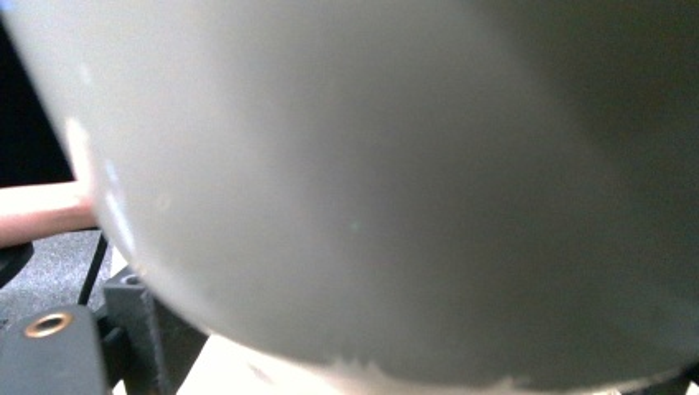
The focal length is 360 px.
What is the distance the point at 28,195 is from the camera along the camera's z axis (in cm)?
34.7

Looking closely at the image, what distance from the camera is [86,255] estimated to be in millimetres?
1365

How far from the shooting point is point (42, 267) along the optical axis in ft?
4.25

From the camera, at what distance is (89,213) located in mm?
363

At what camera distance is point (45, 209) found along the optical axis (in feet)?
1.14

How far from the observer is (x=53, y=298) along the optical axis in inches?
46.16

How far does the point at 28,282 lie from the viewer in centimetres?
122.7
